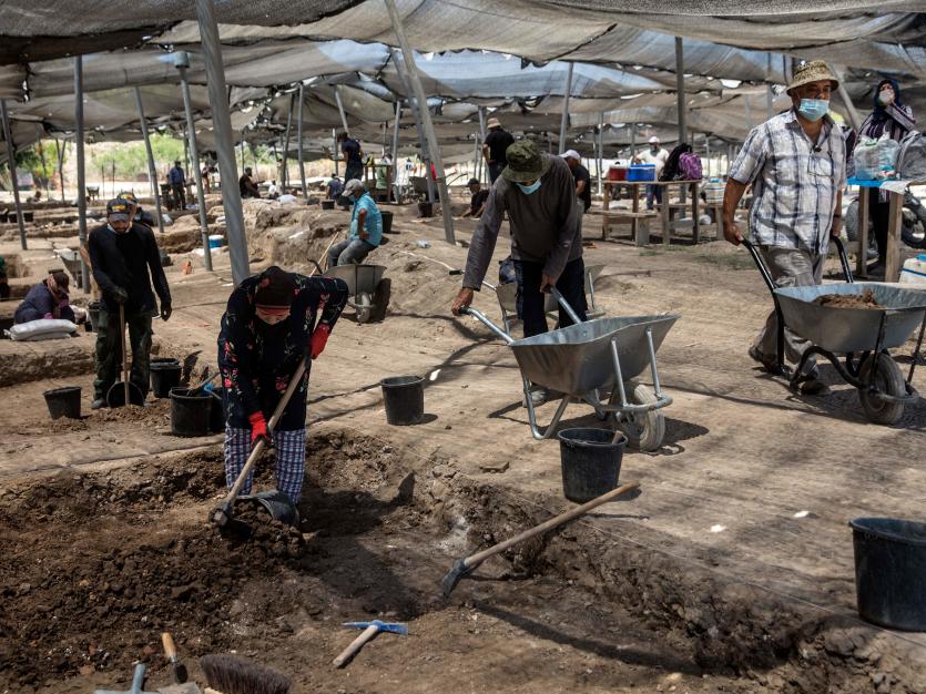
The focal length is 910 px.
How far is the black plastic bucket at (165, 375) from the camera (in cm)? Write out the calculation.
Edges: (165, 357), (165, 398)
True size: about 35.2 cm
Size in the image = 398 - 357 = 41 px
Distance from the camera = focal length * true size / size in the image = 910 * 35.2 / 41 = 781.3 cm
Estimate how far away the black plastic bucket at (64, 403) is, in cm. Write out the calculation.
Edges: (43, 397), (81, 397)
True size: about 30.8 cm
Size in the image = 81 - 43 = 38 px
Distance from the camera = focal length * true size / size in the image = 910 * 30.8 / 38 = 737.6 cm
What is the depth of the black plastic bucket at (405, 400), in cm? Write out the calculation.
Edges: (403, 375), (403, 425)
True size: about 32.6 cm
Size in the image = 425 - 375 = 50 px
Distance from the camera = focal length * true size / size in the image = 910 * 32.6 / 50 = 593.3 cm
